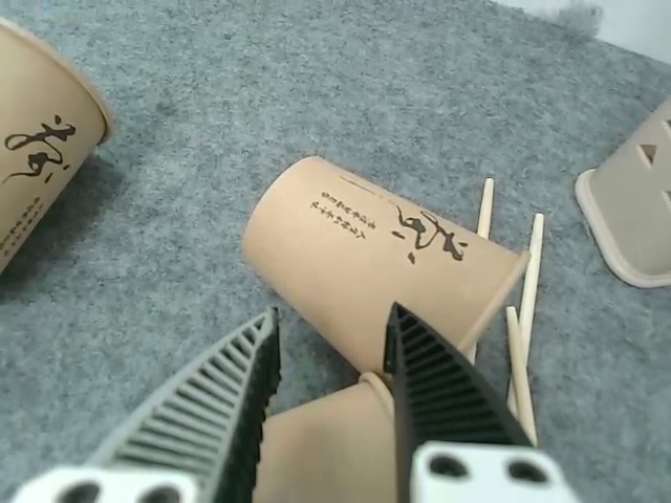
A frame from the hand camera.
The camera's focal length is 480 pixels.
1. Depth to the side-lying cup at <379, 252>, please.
~15.0 centimetres.
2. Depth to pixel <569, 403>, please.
~20.8 centimetres.
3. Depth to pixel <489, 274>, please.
~14.1 centimetres.
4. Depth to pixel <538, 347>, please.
~21.7 centimetres.
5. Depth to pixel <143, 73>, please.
~25.9 centimetres.
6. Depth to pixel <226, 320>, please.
~20.4 centimetres.
